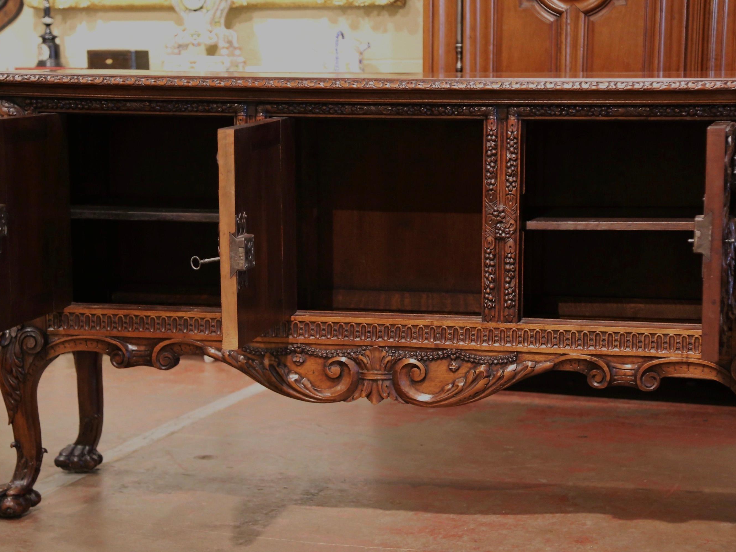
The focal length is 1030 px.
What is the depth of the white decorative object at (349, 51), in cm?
474.2
